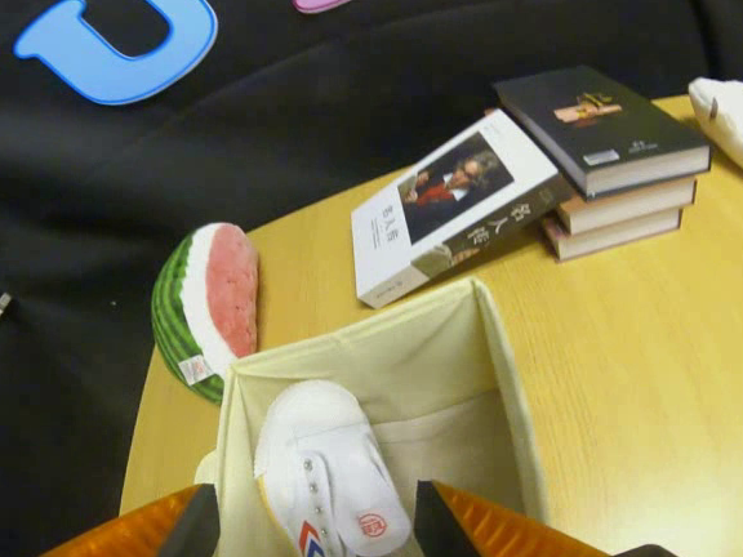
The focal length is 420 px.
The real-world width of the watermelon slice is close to 14 cm.
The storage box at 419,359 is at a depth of 31 cm.
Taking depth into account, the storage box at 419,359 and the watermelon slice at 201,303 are 29 cm apart.
